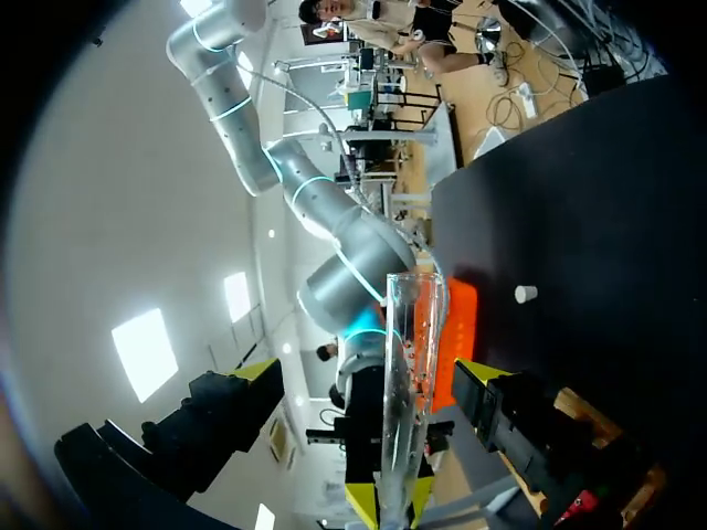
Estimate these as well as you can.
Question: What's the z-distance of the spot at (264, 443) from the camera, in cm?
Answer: 276 cm.

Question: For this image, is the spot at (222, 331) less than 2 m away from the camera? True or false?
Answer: False.

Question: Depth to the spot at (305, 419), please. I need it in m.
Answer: 4.89 m.

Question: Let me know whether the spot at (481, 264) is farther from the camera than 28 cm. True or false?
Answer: True.

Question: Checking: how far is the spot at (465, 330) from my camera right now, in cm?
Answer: 41 cm.

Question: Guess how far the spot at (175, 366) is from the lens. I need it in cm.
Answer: 140 cm.

